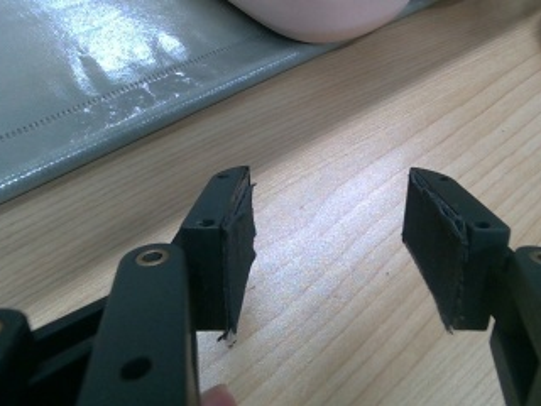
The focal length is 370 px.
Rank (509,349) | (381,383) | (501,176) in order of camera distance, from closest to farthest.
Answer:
1. (509,349)
2. (381,383)
3. (501,176)

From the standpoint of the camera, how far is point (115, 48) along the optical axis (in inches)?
7.50

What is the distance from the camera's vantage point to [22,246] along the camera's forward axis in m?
0.14

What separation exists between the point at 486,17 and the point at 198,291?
260 mm

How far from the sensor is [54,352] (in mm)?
68

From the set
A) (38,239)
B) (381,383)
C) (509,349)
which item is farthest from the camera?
(38,239)

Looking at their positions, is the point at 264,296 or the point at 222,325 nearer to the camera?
the point at 222,325

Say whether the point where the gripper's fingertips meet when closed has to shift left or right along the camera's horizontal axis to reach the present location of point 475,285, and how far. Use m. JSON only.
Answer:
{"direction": "right", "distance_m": 0.029}

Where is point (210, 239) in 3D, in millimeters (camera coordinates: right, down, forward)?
(-12, 8, 78)

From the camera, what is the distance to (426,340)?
0.13 meters

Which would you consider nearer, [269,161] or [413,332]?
[413,332]

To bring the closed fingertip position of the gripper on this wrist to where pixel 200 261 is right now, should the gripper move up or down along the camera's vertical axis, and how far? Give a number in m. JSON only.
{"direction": "down", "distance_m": 0.017}

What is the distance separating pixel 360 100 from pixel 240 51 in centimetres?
6.8

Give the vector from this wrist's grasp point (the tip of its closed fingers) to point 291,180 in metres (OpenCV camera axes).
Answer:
(-0.006, -0.005, 0.055)

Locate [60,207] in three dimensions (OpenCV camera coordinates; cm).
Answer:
(-8.2, 0.2, 15.1)

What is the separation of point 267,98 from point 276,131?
0.02 metres

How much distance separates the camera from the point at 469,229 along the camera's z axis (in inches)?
2.87

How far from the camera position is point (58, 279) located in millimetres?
137

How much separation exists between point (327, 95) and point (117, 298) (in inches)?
5.99

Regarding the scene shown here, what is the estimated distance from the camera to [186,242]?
0.261 ft

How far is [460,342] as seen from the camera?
0.13 m

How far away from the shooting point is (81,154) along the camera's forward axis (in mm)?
159

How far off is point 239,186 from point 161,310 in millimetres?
43

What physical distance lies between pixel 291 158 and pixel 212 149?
0.04 m

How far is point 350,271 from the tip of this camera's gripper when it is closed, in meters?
0.05

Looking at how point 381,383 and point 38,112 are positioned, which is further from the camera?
point 38,112

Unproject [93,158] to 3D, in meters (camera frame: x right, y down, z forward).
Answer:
(-0.073, -0.019, 0.161)
